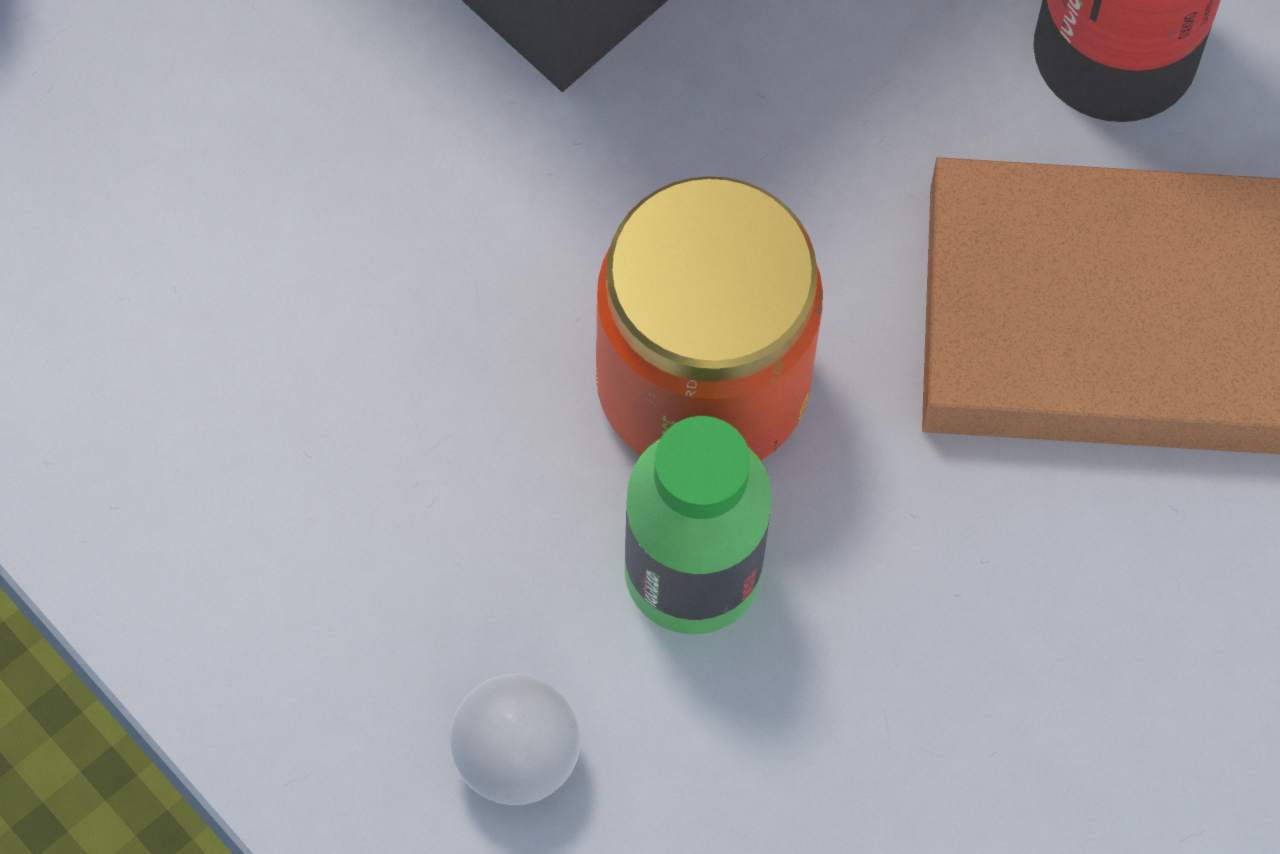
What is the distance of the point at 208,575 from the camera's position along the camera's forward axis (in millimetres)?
1271

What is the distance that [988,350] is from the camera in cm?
127.9

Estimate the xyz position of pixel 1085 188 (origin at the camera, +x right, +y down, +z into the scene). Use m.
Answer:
(0.155, -0.083, 1.303)

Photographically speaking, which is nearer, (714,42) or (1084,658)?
(1084,658)

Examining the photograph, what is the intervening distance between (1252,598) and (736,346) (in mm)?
208

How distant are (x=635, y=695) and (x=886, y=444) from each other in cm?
12.6

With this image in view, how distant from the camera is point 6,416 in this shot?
1.292 metres

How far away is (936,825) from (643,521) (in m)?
0.146

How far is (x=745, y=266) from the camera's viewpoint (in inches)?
47.79

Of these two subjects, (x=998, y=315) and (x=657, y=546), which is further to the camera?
(x=998, y=315)

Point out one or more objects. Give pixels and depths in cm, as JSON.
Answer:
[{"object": "ball", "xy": [514, 739], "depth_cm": 120.7}]

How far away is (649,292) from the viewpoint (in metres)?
1.210

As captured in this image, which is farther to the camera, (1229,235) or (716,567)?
(1229,235)

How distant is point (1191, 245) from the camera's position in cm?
129.5

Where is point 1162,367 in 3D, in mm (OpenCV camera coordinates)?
(178, -20, 1278)

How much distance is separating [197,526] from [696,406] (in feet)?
0.596

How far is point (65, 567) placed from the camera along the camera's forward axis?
1.271 meters

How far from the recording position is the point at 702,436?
46.62 inches
